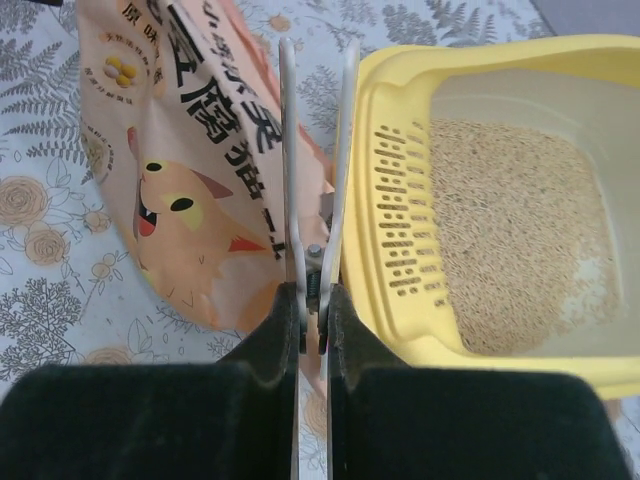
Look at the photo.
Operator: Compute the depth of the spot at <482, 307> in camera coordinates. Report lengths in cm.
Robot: 35.7 centimetres
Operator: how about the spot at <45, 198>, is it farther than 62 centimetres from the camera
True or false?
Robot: false
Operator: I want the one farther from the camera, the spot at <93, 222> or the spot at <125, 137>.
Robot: the spot at <93, 222>
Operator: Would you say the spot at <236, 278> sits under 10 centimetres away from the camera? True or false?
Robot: false
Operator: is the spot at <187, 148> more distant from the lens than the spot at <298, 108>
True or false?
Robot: false
